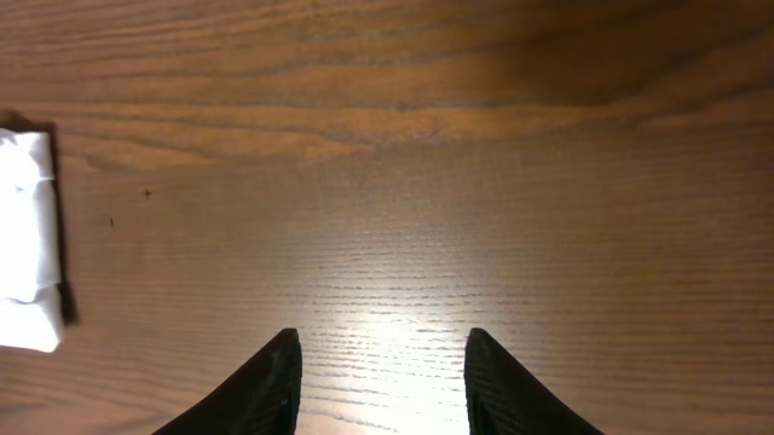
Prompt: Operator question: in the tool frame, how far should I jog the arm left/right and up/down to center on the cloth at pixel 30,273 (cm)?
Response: left: 25.3 / down: 8.2

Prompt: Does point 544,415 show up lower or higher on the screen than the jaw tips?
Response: lower

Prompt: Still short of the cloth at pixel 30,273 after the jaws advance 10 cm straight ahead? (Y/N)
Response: Y

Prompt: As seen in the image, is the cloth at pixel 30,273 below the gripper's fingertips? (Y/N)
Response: N

